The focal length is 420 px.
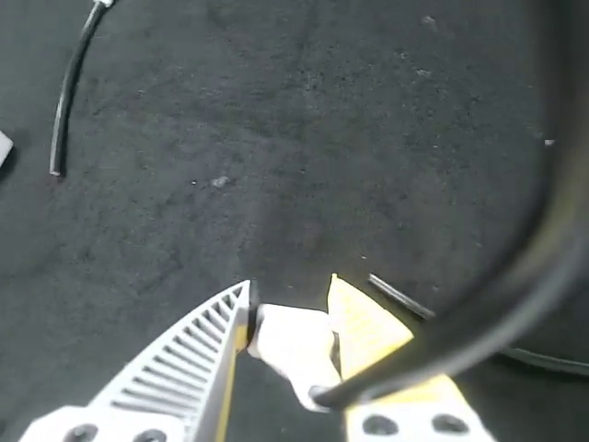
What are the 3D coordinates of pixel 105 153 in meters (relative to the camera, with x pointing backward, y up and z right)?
(-0.227, 0.034, -0.097)

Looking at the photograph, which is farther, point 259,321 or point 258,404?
point 258,404

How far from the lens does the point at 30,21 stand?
27.2 cm

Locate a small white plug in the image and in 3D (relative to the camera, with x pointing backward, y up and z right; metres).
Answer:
(293,343), at (-0.105, -0.032, 0.002)

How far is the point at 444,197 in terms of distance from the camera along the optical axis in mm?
199

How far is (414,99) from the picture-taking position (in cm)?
22.0

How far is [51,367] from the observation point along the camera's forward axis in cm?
18.8

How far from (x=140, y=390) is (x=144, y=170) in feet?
0.516

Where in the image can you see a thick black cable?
[515, 286]

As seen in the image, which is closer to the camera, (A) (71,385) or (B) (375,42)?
(A) (71,385)

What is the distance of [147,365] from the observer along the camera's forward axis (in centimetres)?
8.8

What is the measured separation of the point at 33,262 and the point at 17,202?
38mm

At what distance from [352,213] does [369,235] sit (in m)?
0.013

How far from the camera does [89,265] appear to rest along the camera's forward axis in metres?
0.204

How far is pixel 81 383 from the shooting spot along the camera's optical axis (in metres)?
0.184

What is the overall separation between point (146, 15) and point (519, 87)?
0.222 metres

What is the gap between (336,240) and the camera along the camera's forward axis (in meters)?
0.196

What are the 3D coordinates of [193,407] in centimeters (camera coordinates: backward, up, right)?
(-8.0, -3.7, -1.7)

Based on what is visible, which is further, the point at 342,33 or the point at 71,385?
the point at 342,33
